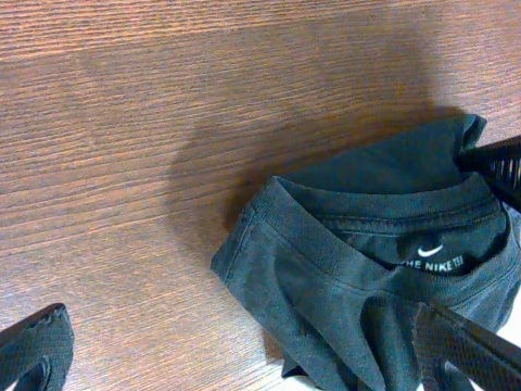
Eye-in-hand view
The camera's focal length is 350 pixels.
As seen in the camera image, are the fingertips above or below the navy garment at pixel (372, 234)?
below
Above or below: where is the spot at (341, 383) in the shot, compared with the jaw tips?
below
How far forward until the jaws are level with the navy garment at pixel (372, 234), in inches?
around 4.0 inches
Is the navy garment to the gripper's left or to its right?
right
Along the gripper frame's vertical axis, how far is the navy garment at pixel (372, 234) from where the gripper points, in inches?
1.4 inches down
